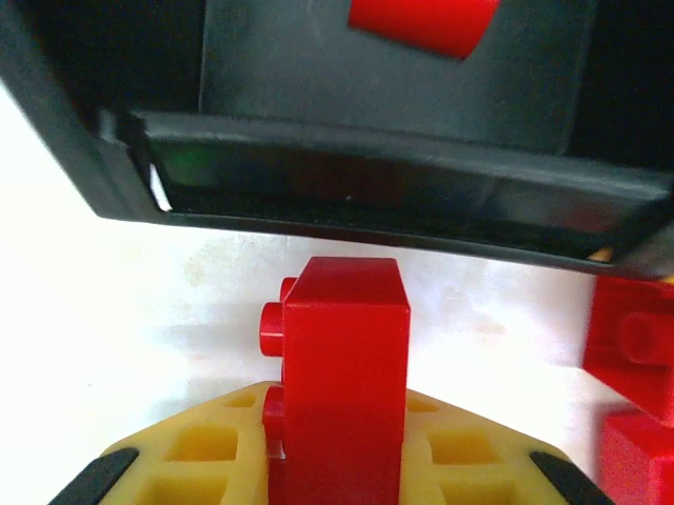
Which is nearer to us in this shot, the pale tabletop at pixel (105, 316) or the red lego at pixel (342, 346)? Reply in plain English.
Of the pale tabletop at pixel (105, 316) and the red lego at pixel (342, 346), the shallower in depth is the red lego.

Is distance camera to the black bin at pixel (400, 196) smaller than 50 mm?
no

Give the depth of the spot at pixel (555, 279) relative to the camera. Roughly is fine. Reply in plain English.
Relative to the camera, the spot at pixel (555, 279) sits at a depth of 119 mm.

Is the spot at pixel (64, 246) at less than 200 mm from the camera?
yes

